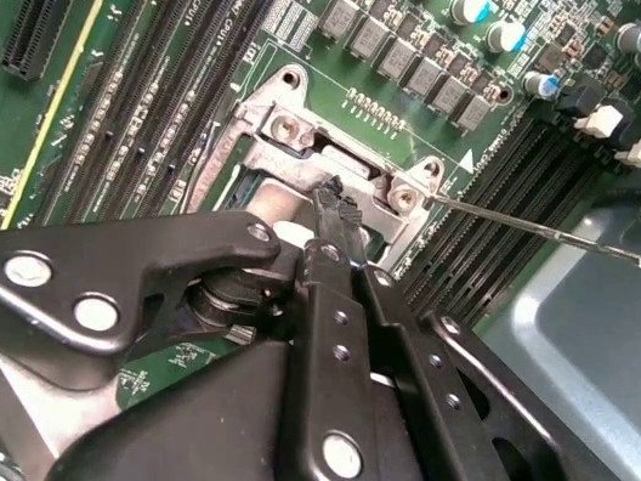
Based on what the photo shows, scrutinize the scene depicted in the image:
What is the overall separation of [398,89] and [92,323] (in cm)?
11.9

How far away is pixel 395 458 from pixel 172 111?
0.113m

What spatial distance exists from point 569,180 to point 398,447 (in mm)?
130

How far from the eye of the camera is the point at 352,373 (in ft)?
0.263

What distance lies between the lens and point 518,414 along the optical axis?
0.102 metres

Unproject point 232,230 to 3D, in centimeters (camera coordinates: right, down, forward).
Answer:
(-2.0, -0.2, 10.7)

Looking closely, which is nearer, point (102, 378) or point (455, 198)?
point (102, 378)

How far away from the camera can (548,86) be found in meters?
0.150

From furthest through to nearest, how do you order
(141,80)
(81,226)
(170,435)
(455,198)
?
(455,198) → (141,80) → (81,226) → (170,435)

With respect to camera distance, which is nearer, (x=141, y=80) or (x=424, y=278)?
(x=141, y=80)

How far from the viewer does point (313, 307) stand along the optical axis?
0.306ft

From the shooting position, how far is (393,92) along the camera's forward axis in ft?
0.499

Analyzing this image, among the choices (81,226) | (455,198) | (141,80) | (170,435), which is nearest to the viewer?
(170,435)

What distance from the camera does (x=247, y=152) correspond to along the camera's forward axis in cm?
14.8

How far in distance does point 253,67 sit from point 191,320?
7.8 centimetres

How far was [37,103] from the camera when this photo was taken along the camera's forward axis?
136 millimetres

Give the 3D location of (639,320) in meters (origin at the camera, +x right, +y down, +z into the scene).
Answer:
(0.100, 0.025, 0.156)

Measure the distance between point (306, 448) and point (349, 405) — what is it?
0.013 meters

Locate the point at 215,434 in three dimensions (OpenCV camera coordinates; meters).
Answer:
(-0.014, 0.026, 0.064)

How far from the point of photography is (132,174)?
147mm

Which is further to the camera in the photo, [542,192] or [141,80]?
[542,192]

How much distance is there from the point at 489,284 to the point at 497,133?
0.058m

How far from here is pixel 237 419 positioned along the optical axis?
0.222 feet
